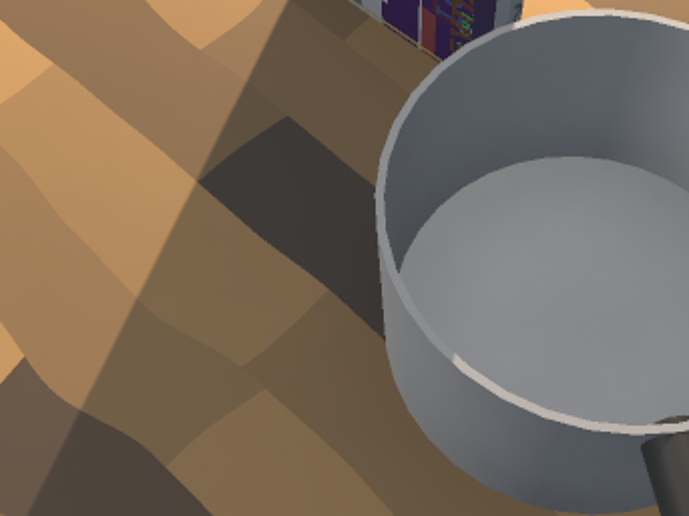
Of the spot at <597, 119> and the spot at <643, 456>, which is a longer way from the camera? Tell me briefly.
I'd go with the spot at <597, 119>.
From the camera, how far is the pot located at <633, 300> (mm)? Tell me briefly.
I'd say 499 millimeters.
Depth estimate for the spot at <167, 133>, please. Give it in mm. Tell me briefly.
It's 549 millimeters away.
Find the distance between the pot located at <633, 300> and the spot at <597, 119>. Give it in mm. Tell me briefly.
About 78 millimeters apart.
I need to know which is nearer the camera, the spot at <418, 368> or the spot at <555, 113>. Tell me briefly.
The spot at <418, 368> is nearer.
If I'm looking through this camera, how far away is the spot at <625, 229> (mm)? Tell me briefly.
It's 515 millimeters away.
Give me the range from the camera to the spot at <461, 370>. Give it in mm. Tell me briefly.
388 millimeters.
